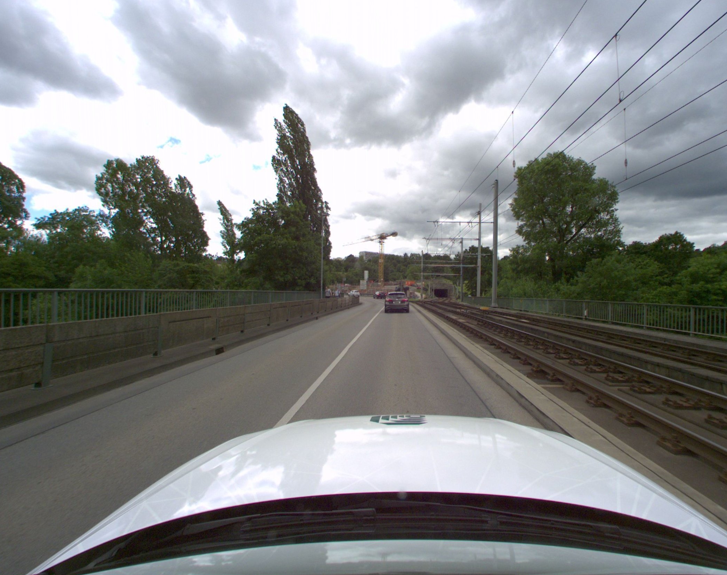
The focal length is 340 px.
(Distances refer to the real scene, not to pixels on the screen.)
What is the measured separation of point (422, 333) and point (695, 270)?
36972 mm

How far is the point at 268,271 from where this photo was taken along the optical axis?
36.6m

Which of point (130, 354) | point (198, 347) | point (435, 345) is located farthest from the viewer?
point (435, 345)

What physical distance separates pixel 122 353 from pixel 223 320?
3.28 metres

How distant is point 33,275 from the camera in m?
40.5

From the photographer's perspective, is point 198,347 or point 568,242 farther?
point 568,242

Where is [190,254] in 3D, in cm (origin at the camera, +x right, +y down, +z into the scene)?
(-2467, -463, 5112)

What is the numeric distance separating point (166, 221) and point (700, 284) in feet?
206

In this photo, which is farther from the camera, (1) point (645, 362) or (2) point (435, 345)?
(2) point (435, 345)

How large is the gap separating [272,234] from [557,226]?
172 ft

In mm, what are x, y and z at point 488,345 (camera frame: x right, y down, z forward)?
(3536, 1610, 9193)

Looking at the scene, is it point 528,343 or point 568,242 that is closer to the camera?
point 528,343

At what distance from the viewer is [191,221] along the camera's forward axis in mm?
53589

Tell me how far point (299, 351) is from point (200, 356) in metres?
2.16

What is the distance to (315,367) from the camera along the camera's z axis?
6.82 m

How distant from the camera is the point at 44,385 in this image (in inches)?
193

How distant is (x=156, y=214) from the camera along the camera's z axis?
47682mm

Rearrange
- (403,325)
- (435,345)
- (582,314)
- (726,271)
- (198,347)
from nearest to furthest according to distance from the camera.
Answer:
(198,347)
(435,345)
(403,325)
(582,314)
(726,271)

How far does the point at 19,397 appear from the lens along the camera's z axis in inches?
176

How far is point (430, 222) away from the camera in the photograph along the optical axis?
31.2 meters

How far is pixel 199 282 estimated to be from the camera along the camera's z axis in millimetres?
39176

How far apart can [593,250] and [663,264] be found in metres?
9.26

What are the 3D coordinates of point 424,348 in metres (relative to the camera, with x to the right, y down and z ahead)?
(1.61, 1.56, 8.67)
